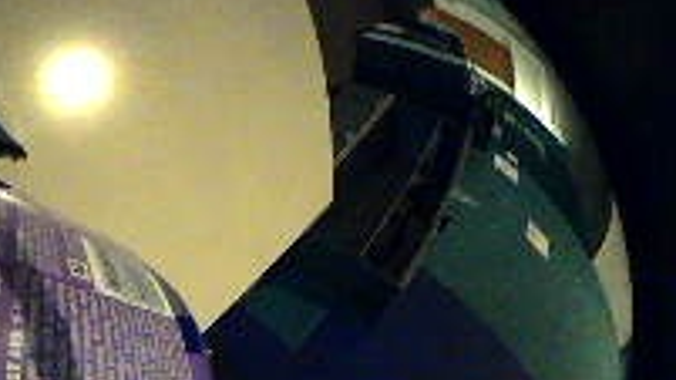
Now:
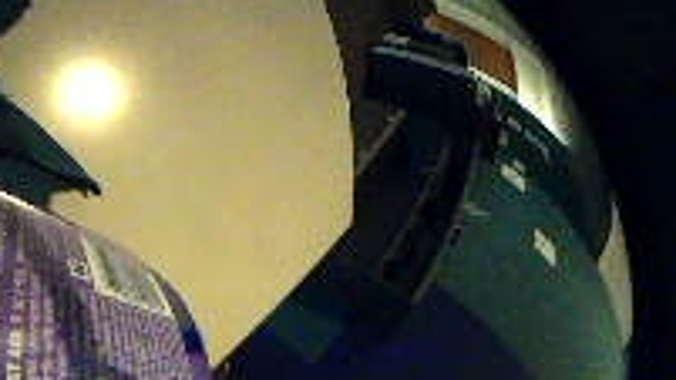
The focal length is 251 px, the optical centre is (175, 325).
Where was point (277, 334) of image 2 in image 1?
[254, 315]
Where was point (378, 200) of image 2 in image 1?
[362, 182]
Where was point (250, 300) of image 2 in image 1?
[218, 279]
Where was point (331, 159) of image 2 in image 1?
[305, 128]
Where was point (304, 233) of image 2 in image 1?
[276, 207]
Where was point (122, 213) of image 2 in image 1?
[57, 179]
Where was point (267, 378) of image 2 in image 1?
[249, 363]
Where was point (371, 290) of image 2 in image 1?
[354, 273]
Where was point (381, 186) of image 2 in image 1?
[367, 168]
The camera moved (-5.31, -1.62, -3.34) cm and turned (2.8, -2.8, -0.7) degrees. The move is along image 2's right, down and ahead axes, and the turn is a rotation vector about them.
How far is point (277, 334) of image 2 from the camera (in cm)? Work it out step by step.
Same point in image 1: (254, 315)
Lens distortion: small
Without the rotation = (254, 315) rotated by (-2.8, 2.8, 0.7) degrees = (268, 328)
Disparity in x = 268 − 277 = -9 px, too small to triangulate
Estimated depth ≈ 164.2 cm
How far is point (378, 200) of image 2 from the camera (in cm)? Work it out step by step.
Same point in image 1: (362, 182)
Lens distortion: too large to triangulate
Estimated depth ≈ 108.0 cm
